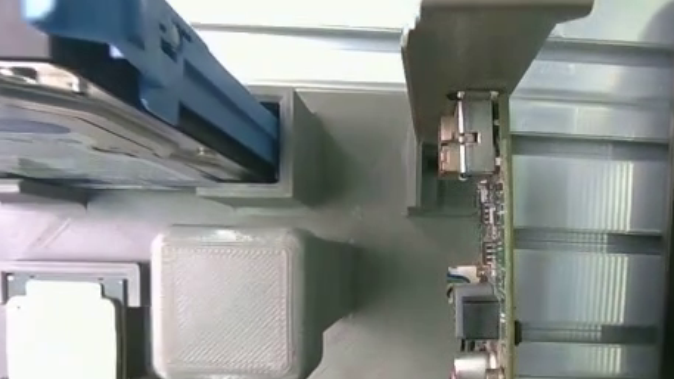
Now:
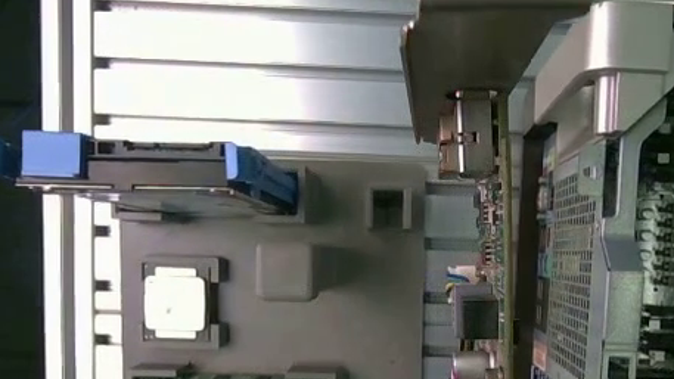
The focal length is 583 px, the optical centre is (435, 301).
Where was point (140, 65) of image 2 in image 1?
out of view
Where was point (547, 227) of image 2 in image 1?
out of view
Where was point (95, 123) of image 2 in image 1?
out of view
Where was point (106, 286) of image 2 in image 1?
out of view
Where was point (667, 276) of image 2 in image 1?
out of view
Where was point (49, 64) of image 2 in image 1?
out of view
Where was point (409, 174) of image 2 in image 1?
hidden
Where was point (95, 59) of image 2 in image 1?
out of view
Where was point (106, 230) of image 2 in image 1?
out of view
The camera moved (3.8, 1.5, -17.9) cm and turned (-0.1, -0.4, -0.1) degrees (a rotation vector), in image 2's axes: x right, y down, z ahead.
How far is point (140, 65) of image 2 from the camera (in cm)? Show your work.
Match in image 1: out of view, so can't triangulate
Depth ≈ 41.7 cm
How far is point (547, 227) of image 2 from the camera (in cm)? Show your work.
Match in image 1: out of view, so can't triangulate
Depth ≈ 38.9 cm
